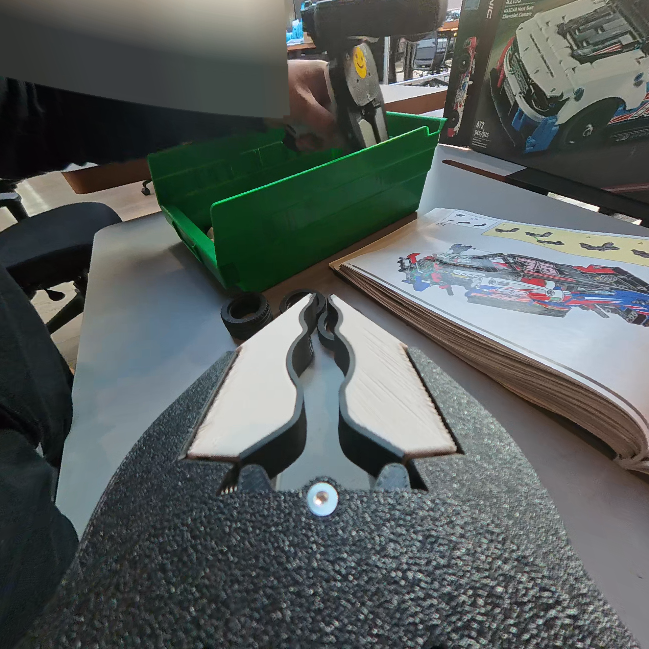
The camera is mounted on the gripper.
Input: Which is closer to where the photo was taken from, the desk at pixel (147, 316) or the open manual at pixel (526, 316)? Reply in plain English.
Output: the open manual
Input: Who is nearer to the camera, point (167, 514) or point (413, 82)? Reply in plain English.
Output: Closer: point (167, 514)
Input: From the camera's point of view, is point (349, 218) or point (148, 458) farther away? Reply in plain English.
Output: Probably point (349, 218).
